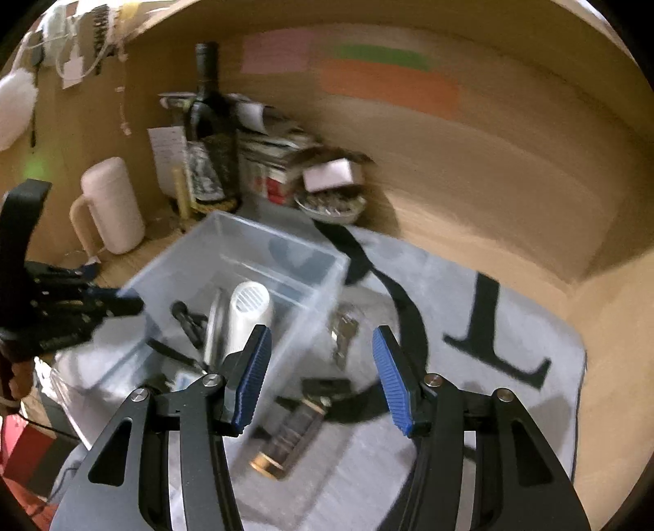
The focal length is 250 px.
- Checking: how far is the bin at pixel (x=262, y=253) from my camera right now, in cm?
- 27.2 cm.
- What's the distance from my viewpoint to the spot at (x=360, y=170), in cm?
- 37.4 cm.
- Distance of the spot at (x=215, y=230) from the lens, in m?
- 0.270 m.
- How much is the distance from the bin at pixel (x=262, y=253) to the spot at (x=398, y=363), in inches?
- 8.4 in.
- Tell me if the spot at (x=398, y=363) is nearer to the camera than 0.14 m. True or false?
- True.
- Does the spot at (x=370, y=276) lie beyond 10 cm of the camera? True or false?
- True.
